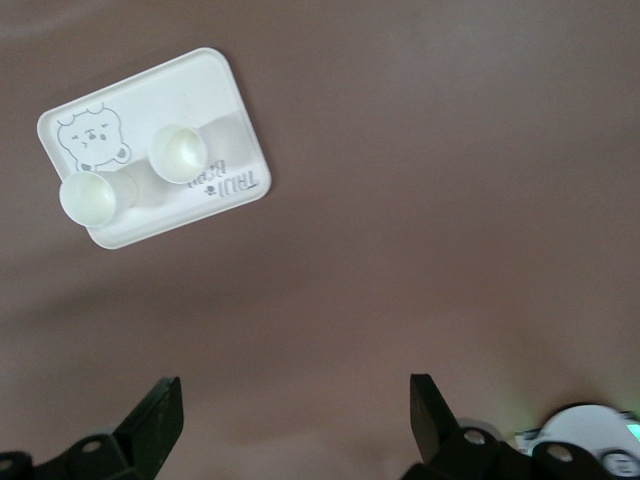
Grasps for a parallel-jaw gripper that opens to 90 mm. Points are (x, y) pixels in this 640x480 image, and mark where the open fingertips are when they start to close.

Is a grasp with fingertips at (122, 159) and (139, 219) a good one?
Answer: No

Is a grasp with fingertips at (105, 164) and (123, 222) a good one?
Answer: Yes

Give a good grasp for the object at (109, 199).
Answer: [[87, 165], [112, 226]]

